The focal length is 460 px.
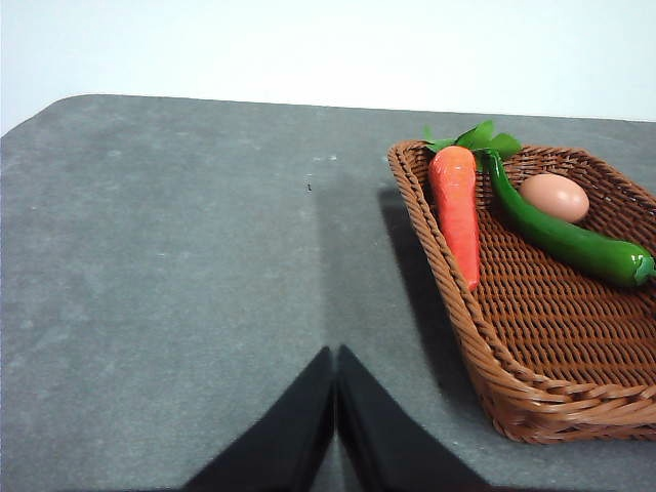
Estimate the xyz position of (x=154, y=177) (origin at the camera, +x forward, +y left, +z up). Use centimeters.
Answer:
(47.9, 18.6, 7.1)

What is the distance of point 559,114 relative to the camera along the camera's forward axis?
0.770m

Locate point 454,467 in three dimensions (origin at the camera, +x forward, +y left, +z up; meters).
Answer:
(0.070, -0.018, -0.033)

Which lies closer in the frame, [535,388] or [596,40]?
[535,388]

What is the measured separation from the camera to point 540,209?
39.7 centimetres

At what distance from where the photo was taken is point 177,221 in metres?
0.409

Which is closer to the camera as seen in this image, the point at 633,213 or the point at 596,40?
the point at 633,213

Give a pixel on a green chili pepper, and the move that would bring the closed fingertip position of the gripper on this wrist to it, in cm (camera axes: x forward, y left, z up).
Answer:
[559,235], offset (23.7, -17.1, 3.8)

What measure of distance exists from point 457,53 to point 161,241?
0.541m

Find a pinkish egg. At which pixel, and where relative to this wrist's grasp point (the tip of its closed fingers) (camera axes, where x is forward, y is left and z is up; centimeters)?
(554, 198), offset (27.1, -18.3, 7.0)

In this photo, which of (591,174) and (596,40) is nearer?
(591,174)

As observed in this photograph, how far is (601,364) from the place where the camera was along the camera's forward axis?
281mm

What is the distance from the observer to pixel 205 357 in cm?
28.0

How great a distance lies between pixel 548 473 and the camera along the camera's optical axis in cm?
23.1

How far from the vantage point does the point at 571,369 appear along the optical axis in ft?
0.906

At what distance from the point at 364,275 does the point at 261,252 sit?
8.6 cm

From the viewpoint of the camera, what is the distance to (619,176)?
0.395 m

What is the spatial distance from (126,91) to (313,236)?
471 mm

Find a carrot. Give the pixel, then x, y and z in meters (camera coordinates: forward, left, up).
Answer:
(455, 211), at (0.351, -0.090, 0.026)

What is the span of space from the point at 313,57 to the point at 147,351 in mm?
543
